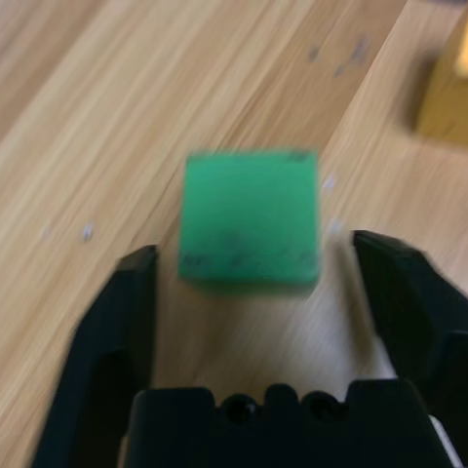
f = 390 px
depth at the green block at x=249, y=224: 0.115 m
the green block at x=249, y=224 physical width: 0.041 m
